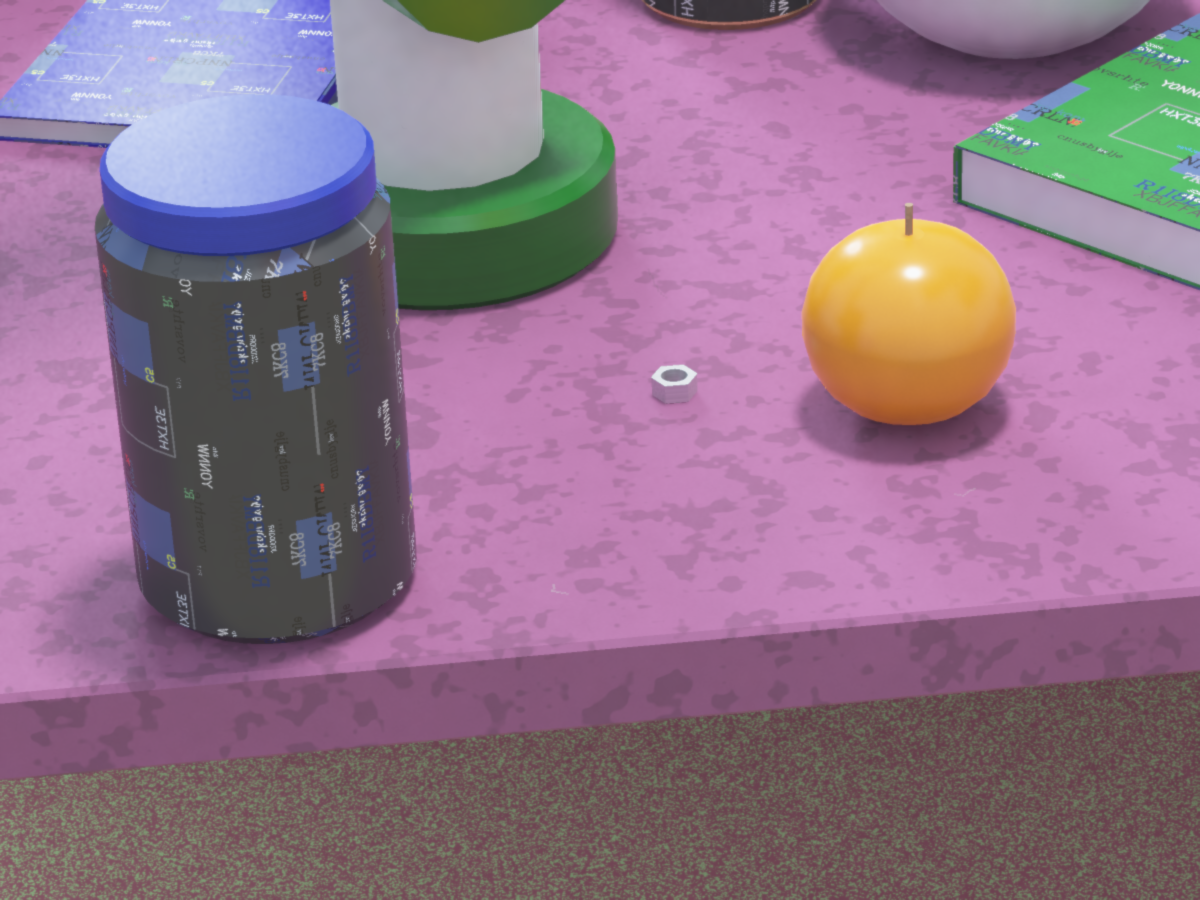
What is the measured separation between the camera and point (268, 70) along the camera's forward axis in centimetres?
141.0

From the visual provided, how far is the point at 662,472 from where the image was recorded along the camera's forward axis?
1.16 metres

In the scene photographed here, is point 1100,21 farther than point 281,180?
Yes

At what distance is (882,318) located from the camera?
1.14 metres

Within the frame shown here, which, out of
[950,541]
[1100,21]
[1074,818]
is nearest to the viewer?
[950,541]

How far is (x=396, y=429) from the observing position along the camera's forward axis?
107.6cm

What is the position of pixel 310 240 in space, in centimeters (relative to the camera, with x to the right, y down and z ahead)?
(-8.0, -5.8, 102.6)

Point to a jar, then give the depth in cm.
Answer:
(257, 366), 103.3 cm

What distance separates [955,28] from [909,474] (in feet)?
0.95

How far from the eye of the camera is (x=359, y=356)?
41.26 inches

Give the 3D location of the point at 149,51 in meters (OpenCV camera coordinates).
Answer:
(-0.173, -0.153, 1.430)

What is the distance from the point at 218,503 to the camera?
41.57 inches

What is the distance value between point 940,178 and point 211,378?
15.07 inches

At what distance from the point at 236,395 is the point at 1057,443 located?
277 millimetres

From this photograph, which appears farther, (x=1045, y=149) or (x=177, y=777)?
(x=177, y=777)

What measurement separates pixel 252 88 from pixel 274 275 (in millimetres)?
389

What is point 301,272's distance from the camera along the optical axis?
1.02 metres

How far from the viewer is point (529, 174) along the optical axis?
1268mm
